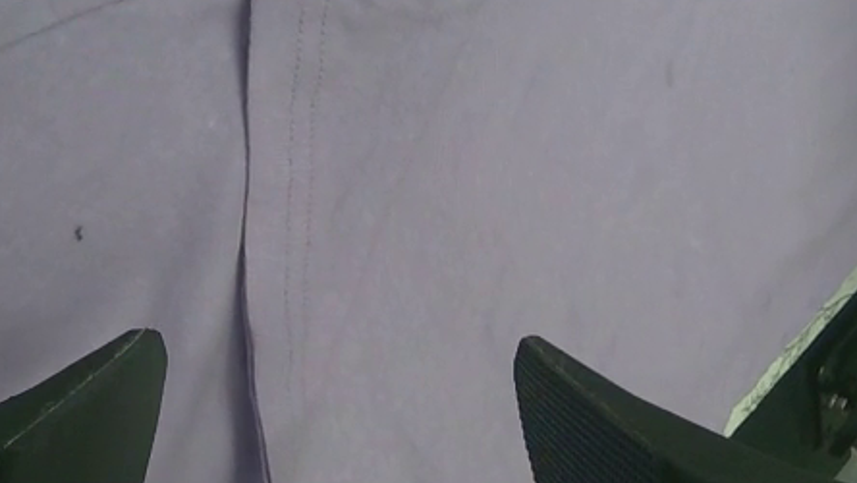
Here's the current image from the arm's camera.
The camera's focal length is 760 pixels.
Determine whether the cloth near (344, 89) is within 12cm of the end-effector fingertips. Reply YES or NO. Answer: YES
